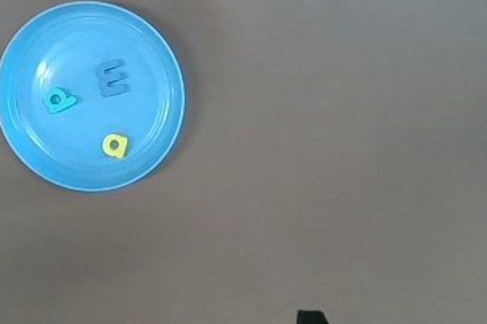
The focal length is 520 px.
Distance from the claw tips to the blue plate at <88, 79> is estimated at 41.3 cm.
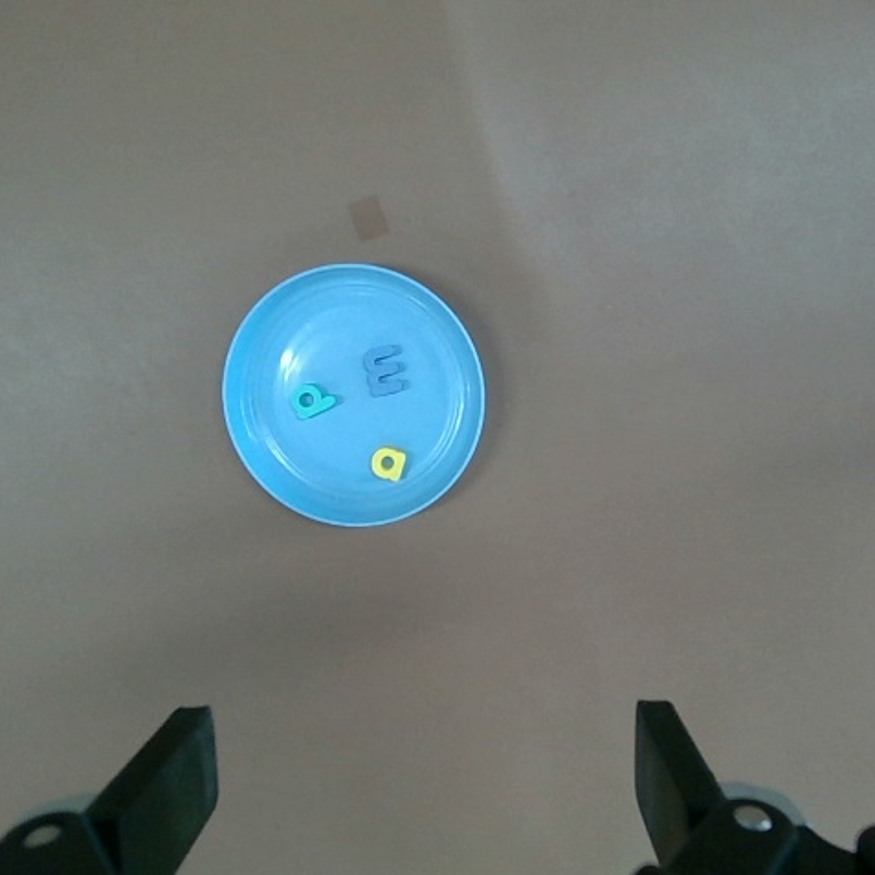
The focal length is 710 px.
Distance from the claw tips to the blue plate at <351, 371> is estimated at 41.2 cm.
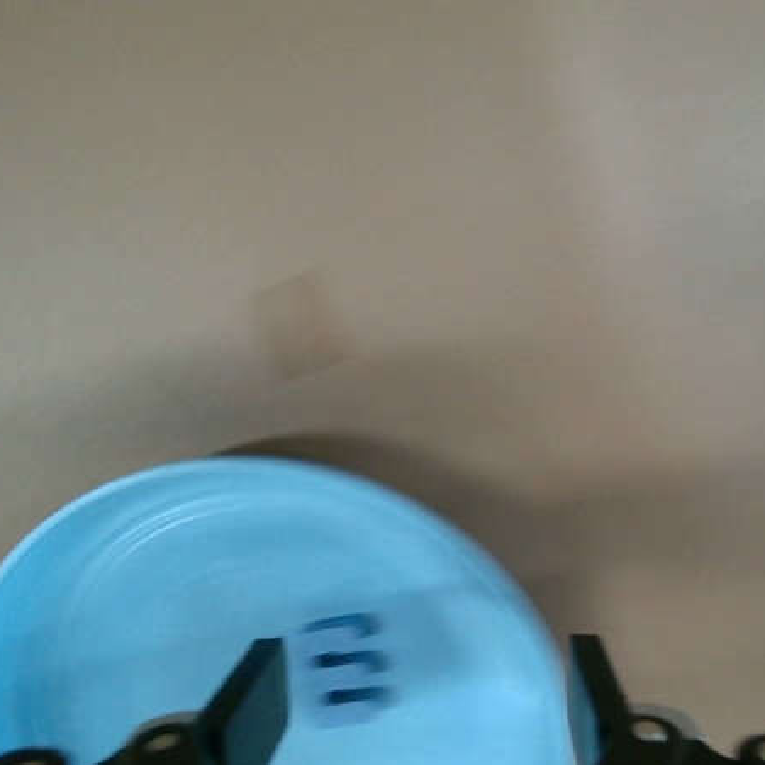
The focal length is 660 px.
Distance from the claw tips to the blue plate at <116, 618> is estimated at 11.6 cm.
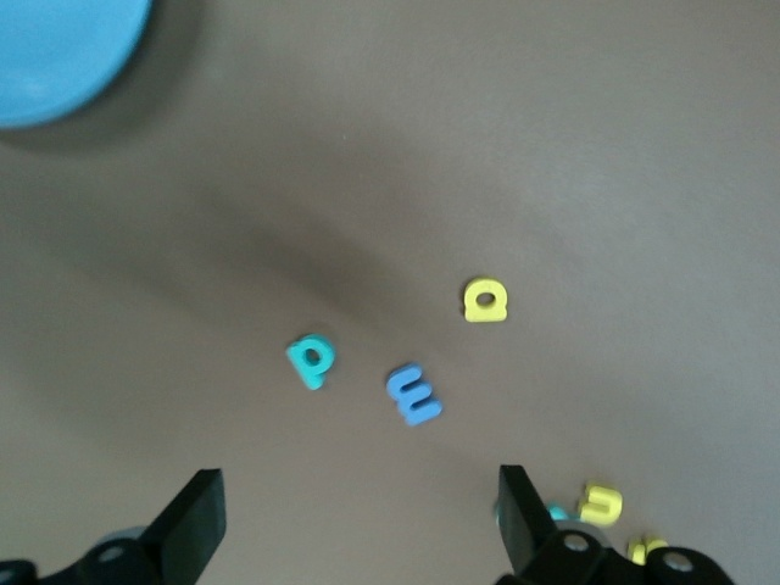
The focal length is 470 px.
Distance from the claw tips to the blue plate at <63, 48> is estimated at 26.6 cm.
